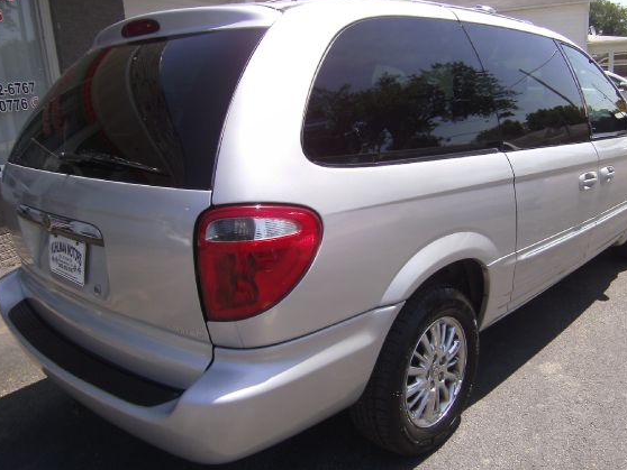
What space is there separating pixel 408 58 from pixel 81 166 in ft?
4.45

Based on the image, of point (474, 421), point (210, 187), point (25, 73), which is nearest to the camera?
point (210, 187)

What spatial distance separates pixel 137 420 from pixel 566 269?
2645 millimetres

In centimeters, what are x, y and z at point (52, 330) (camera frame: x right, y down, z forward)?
(-112, 41, 244)

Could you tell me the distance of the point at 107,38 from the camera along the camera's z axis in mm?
2490

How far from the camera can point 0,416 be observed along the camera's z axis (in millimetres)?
2998

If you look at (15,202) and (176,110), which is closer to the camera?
(176,110)

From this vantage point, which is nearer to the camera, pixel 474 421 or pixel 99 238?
pixel 99 238

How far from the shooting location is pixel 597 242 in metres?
3.73

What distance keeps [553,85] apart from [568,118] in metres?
0.21

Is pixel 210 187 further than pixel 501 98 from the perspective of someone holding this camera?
No

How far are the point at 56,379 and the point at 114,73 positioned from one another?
4.04ft

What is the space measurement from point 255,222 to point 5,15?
4936 millimetres

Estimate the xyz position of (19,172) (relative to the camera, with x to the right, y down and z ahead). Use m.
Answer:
(-1.28, -0.27, 2.50)

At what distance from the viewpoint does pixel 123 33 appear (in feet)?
7.82

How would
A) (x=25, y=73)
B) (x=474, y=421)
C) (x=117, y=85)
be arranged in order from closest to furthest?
(x=117, y=85) < (x=474, y=421) < (x=25, y=73)

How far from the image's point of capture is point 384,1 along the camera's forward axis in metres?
2.34

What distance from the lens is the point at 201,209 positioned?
171cm

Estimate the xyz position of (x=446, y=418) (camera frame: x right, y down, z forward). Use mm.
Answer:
(603, 835, 2537)

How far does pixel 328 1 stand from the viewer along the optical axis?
7.04 ft

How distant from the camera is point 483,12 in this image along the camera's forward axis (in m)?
3.03

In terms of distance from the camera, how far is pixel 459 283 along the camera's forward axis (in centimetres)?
266

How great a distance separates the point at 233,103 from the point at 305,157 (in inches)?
11.2
